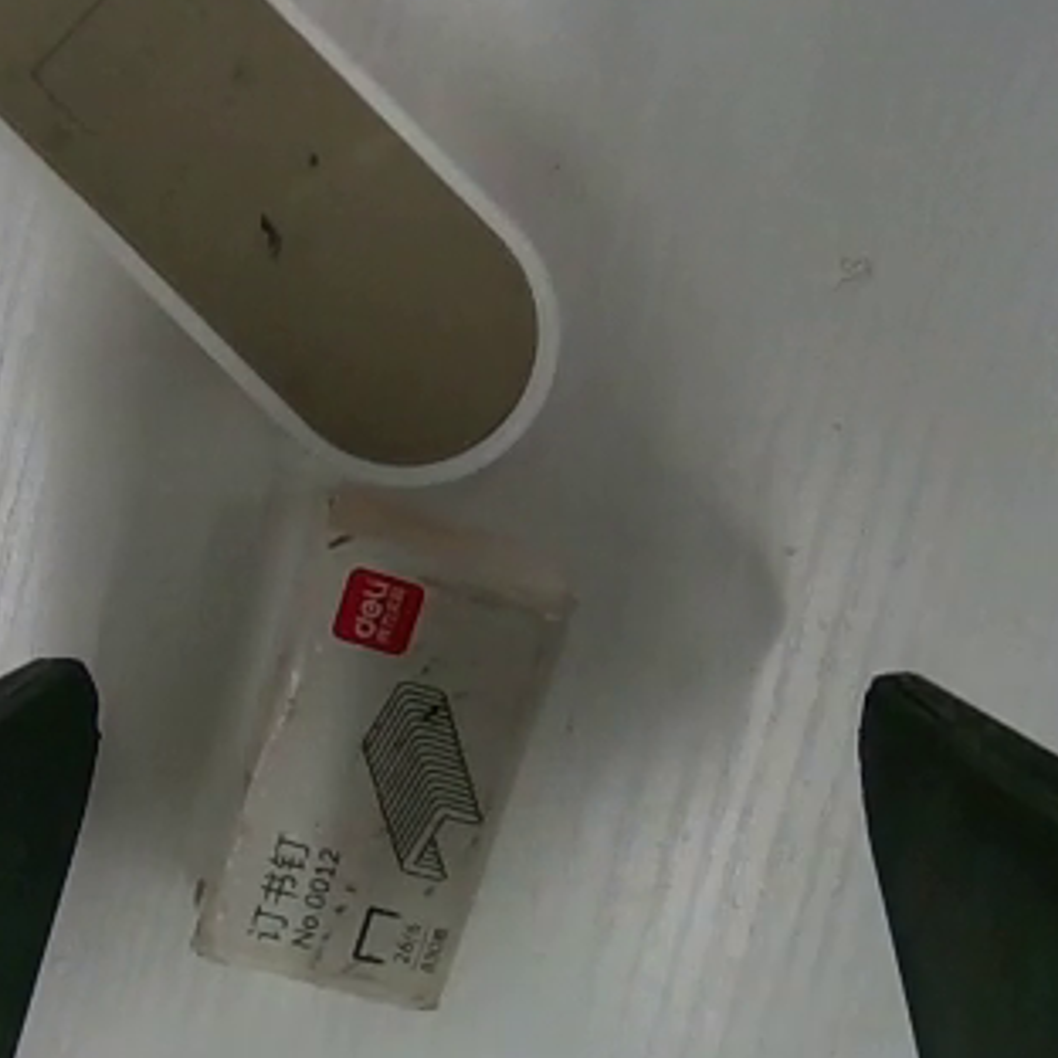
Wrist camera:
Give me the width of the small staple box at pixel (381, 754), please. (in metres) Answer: approx. 0.028 metres
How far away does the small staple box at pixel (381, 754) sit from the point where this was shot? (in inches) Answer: approx. 5.8 inches
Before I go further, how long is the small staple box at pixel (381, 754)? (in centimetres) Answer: approx. 5.5 centimetres
